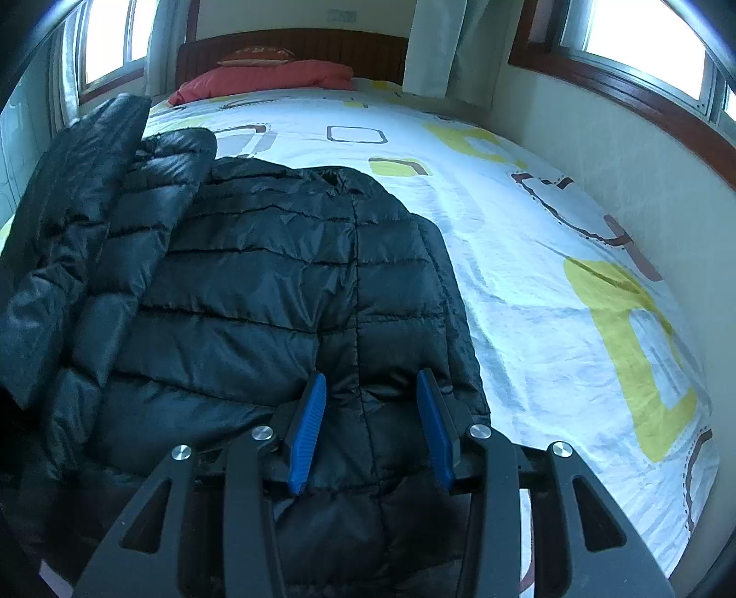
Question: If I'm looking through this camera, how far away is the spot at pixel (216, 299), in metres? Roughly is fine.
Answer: 0.14 metres.

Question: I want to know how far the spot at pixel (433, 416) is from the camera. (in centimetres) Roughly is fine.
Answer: 9 centimetres.

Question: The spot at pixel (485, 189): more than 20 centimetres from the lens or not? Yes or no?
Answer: Yes.

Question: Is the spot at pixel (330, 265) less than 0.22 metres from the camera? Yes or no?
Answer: Yes.

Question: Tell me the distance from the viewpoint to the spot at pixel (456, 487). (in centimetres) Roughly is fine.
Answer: 7 centimetres.

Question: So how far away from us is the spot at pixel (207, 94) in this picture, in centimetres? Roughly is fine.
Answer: 77 centimetres.

